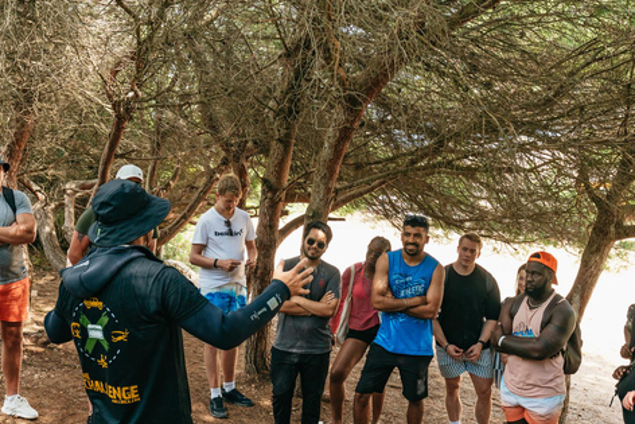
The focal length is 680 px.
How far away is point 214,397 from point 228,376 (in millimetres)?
425

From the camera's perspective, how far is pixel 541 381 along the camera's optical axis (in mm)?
4833

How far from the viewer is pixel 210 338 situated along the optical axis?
8.51ft

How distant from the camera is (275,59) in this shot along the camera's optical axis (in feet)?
20.7

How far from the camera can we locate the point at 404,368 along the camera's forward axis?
5.45 meters

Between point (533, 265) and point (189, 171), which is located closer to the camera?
point (533, 265)

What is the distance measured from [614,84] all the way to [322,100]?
2.57 metres

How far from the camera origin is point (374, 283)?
5.62 meters

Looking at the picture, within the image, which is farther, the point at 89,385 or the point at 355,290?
the point at 355,290

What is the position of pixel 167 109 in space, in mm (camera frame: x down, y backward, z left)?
(-1049, -7140, 1537)

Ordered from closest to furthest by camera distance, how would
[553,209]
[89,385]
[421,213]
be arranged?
[89,385] < [553,209] < [421,213]

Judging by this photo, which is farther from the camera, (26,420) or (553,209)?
(553,209)

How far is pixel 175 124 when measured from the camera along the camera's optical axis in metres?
7.54

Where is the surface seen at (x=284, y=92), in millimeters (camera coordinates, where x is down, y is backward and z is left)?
(-1160, -6674, 313)

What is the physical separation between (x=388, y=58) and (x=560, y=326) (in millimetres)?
2336

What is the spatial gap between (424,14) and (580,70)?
1.72 meters

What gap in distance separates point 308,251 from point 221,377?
2.20 m

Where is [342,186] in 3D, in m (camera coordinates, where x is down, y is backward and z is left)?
(-0.28, -7.64, -0.29)

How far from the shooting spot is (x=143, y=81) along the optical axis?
5937mm

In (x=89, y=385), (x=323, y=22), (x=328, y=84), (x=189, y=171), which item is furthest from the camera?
(x=189, y=171)

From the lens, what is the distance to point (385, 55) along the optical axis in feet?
16.7

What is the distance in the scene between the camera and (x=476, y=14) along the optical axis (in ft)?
17.5

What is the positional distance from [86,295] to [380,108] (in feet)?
15.5
